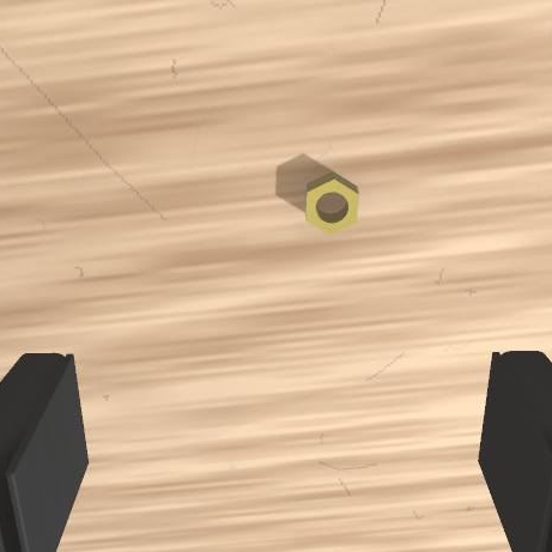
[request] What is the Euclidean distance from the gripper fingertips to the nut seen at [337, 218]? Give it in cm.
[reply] My estimate: 11.2 centimetres.
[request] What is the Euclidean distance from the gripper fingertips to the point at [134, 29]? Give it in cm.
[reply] My estimate: 13.4 centimetres.
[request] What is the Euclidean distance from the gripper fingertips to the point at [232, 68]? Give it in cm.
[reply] My estimate: 12.4 centimetres.
